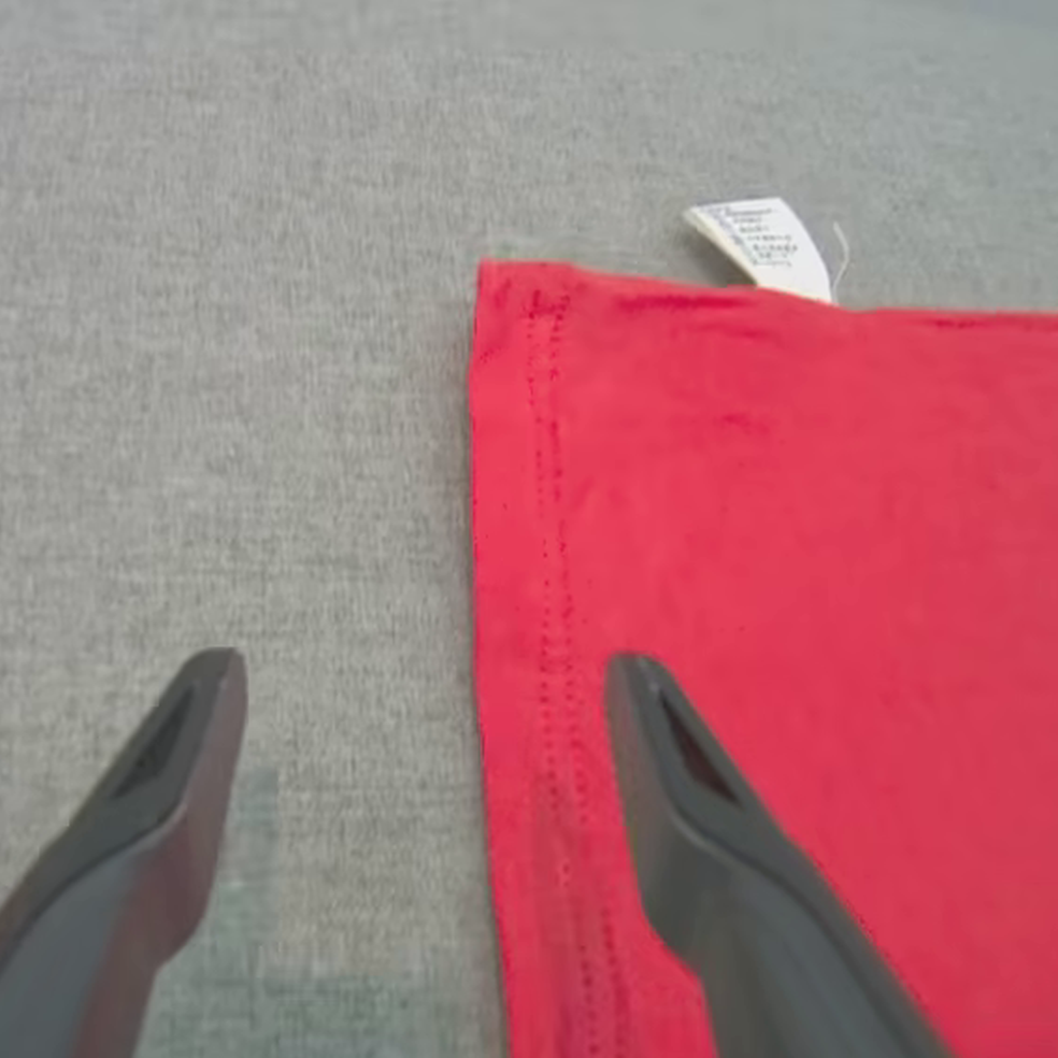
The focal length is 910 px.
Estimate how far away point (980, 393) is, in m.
0.19
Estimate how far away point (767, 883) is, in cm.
7.3
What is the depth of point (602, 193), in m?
0.20
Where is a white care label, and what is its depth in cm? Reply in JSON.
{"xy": [750, 225], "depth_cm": 20.5}
